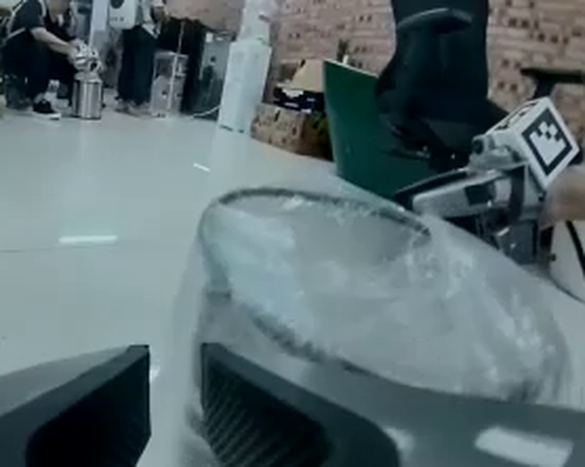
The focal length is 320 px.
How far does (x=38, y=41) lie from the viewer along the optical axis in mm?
1519

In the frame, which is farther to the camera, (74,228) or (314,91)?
(314,91)

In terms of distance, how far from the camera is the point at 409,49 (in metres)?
0.796

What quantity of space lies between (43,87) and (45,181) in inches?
64.08

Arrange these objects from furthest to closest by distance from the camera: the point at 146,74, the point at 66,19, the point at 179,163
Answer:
the point at 146,74
the point at 66,19
the point at 179,163

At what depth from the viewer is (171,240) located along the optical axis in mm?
694

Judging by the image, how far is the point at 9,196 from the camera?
2.037ft

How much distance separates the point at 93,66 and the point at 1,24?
862 mm

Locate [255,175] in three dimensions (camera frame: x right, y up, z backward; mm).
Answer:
(-165, 270, -1476)

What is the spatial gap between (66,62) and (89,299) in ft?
8.098

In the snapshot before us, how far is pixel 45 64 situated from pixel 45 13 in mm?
429

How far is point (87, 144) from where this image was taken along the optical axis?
1296mm

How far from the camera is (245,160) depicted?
1735 millimetres

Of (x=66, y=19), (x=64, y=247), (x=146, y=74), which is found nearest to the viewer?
(x=64, y=247)

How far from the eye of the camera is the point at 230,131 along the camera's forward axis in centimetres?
279.2

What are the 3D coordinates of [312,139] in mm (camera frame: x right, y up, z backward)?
(168, 693, -2380)

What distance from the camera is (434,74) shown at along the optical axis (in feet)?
2.572

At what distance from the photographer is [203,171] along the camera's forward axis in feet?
4.347

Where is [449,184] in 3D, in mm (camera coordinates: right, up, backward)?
(174, 51, -355)

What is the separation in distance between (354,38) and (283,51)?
0.814m

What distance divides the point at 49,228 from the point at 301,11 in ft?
9.711

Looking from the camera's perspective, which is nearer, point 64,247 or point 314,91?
point 64,247

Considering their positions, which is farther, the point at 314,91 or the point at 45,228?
the point at 314,91
